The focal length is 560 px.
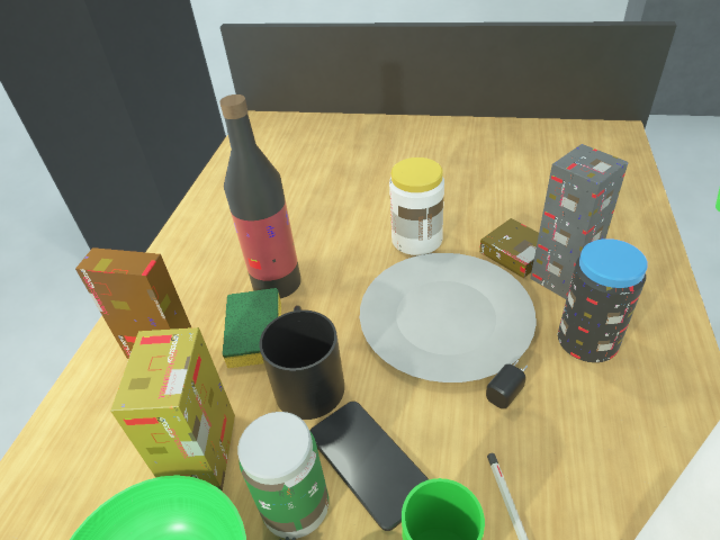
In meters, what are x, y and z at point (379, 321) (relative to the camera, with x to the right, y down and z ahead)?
(0.027, 0.071, 0.776)

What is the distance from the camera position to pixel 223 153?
1.16 m

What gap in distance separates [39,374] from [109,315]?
1334mm

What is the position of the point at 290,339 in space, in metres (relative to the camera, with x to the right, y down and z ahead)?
(-0.087, 0.087, 0.706)

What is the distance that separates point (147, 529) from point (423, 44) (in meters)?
0.96

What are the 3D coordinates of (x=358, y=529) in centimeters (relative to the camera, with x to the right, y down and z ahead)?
(-0.2, 27.0, 58.2)

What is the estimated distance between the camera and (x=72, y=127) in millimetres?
1686

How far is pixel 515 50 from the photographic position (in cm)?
108.3

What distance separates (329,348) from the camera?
708mm

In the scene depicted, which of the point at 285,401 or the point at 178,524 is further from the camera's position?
the point at 285,401

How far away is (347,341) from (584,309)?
30.7 centimetres

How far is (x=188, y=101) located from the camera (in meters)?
1.94

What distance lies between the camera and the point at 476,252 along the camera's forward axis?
0.88 meters

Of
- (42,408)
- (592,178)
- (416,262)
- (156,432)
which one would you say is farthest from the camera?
(416,262)

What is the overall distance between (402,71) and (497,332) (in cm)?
64.6

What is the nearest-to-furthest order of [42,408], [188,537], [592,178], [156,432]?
1. [156,432]
2. [188,537]
3. [592,178]
4. [42,408]

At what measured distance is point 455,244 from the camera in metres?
0.90

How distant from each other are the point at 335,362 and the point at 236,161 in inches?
10.92

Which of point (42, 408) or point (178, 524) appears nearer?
point (178, 524)

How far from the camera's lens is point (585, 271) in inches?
24.99

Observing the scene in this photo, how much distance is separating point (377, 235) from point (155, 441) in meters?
0.50

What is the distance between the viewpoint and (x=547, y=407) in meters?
0.67

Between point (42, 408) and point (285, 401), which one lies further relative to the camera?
point (42, 408)
